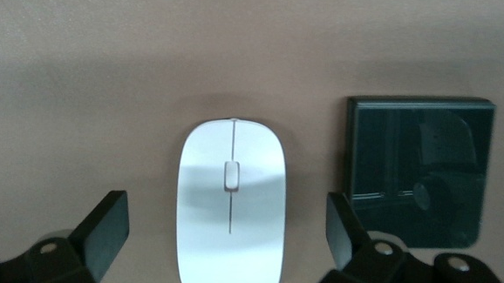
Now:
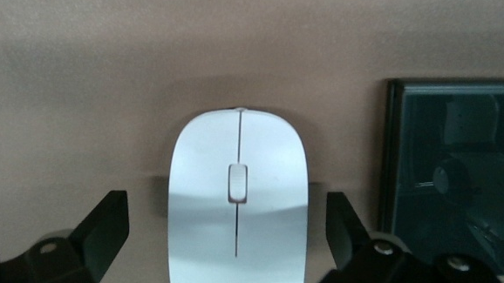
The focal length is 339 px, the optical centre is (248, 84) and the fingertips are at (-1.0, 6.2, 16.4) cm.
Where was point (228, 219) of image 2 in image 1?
[224, 205]
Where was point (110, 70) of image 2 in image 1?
[132, 87]
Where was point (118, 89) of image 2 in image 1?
[137, 102]
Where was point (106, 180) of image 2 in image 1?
[126, 176]
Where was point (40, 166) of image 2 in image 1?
[72, 165]
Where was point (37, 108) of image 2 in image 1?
[72, 117]
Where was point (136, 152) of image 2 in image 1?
[150, 153]
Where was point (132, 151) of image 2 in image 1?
[147, 153]
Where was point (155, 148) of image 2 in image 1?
[166, 150]
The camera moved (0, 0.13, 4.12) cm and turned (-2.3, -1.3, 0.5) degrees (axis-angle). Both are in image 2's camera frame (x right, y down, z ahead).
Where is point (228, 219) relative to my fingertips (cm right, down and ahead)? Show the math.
Same point in image 1: (224, 205)
Lens distortion: small
Corrected for the turn = (224, 205) rotated by (2.3, 1.3, -0.5) degrees = (233, 190)
Parallax in y = 190 - 219 = -29 px
Pixels from centre = 190 - 84 = 106 px
Depth = (focal length × move down - pixels from centre × move ahead) / parallax = (339 × 0.13 - 106 × 4.12) / (-29) = (44.07 - 436.72) / (-29) = -392.65 / (-29) = 13.5 cm
Right of the camera = (x - centre x) × depth / focal length = (228 - 248) × 13.5 / 339 = -0.8 cm
Down from the camera = (y - centre y) × depth / focal length = (219 - 84) × 13.5 / 339 = 5.4 cm
Offset = (right, down, depth) - fingertips = (-0.8, 5.4, 13.5) - (-1.0, 6.2, 16.4) = (0.2, -0.8, -2.9) cm
Would closing now pinch that exact spot? maybe
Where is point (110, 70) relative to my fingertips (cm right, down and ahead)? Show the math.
Same point in image 1: (132, 87)
Lens distortion: small
Corrected for the turn = (132, 87) rotated by (2.3, 1.3, -0.5) degrees = (140, 74)
Parallax in x = 140 - 110 = 30 px
Pixels from centre = 140 - 248 = -108 px
Depth = (focal length × move right - pixels from centre × move ahead) / parallax = (339 × 0 - (-108) × 4.12) / 30 = (0 - (-444.96)) / 30 = 444.96 / 30 = 14.8 cm
Right of the camera = (x - centre x) × depth / focal length = (110 - 248) × 14.8 / 339 = -6.0 cm
Down from the camera = (y - centre y) × depth / focal length = (70 - 84) × 14.8 / 339 = -0.6 cm
Offset = (right, down, depth) - fingertips = (-6.0, -0.6, 14.8) - (-1.0, 6.2, 16.4) = (-5.0, -6.8, -1.6) cm
Would closing now pinch that exact spot? no
